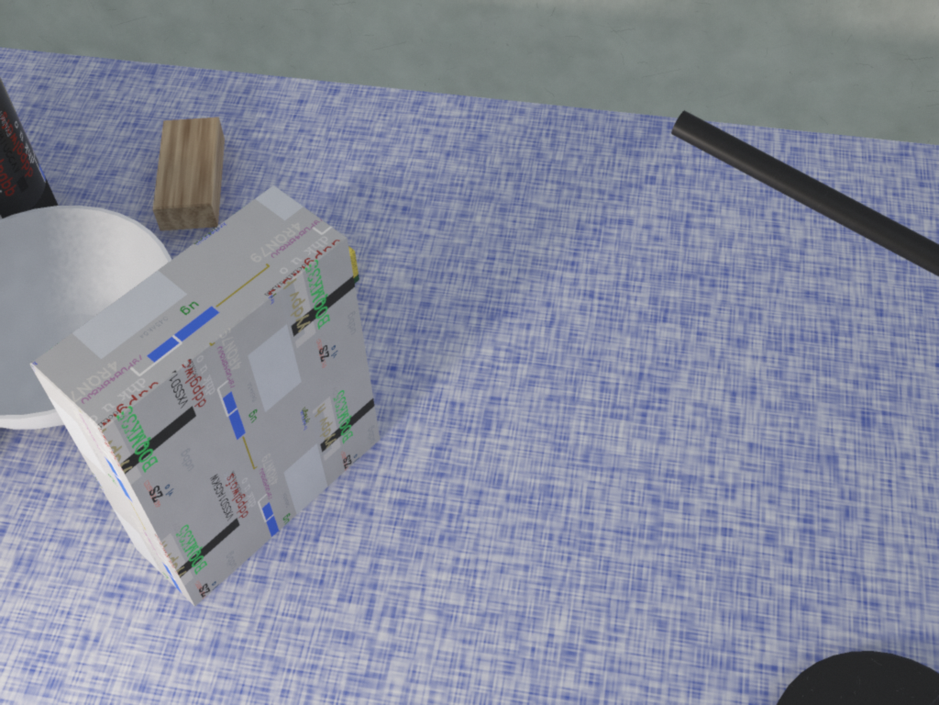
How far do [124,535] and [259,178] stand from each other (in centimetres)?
32.9

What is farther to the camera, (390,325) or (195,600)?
(390,325)

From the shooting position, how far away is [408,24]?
49.60 inches

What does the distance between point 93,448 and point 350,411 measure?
18.0cm

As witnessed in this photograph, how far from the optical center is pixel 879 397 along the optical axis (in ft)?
2.66

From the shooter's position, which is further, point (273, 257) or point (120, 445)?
point (273, 257)

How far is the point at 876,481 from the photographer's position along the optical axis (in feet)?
2.53

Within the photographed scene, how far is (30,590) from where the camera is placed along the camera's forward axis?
739 millimetres

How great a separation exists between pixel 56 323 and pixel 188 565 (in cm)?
26.4

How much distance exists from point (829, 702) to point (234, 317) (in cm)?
40.6

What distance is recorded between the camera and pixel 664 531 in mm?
753

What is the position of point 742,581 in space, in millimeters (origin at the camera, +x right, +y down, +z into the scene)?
(173, 145, 731)

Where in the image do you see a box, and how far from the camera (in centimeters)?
(221,390), 61.8 centimeters

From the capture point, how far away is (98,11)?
4.345 feet

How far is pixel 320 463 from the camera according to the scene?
750 millimetres

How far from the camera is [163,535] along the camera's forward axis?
0.65 m

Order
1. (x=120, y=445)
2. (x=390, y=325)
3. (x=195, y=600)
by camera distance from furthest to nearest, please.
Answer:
(x=390, y=325), (x=195, y=600), (x=120, y=445)

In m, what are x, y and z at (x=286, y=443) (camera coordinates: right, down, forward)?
(-0.112, 0.056, 0.703)
